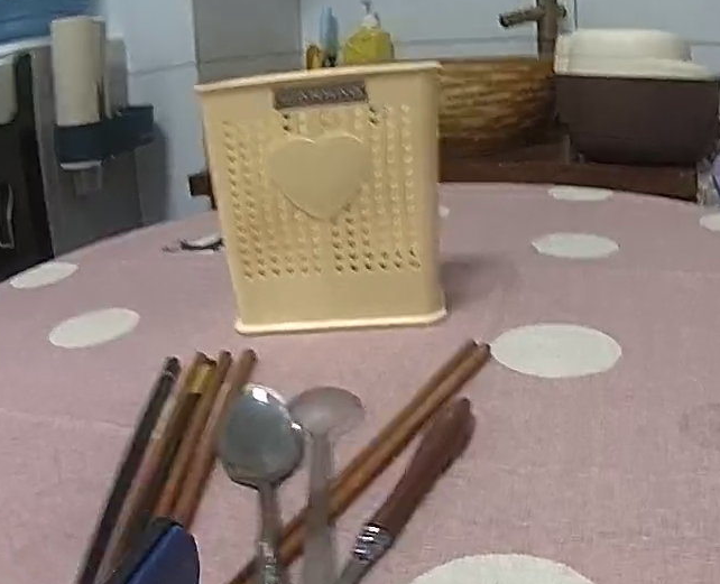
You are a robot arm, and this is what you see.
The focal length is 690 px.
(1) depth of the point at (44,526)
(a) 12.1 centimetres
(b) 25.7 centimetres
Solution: (b) 25.7 centimetres
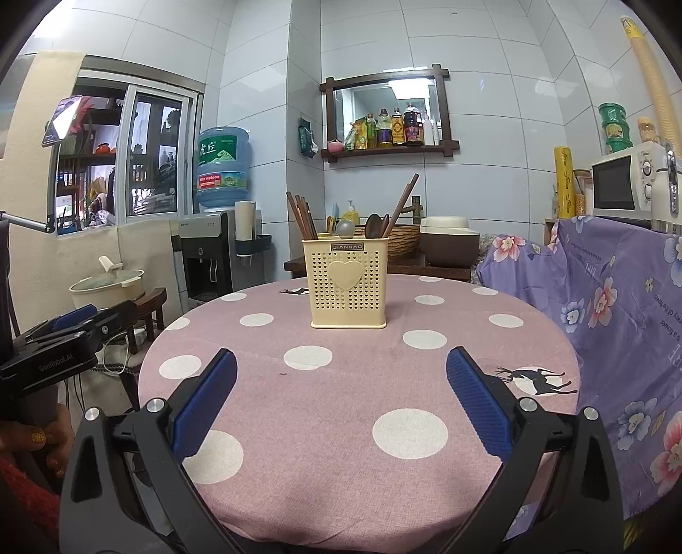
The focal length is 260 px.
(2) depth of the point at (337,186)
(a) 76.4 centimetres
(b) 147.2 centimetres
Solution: (b) 147.2 centimetres
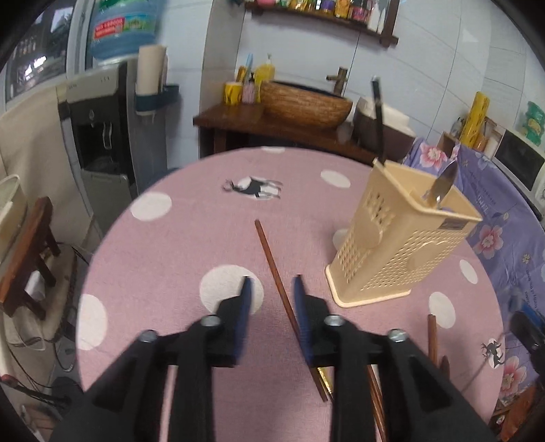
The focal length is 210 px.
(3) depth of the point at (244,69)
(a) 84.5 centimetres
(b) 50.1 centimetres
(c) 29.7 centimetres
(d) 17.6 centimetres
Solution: (a) 84.5 centimetres
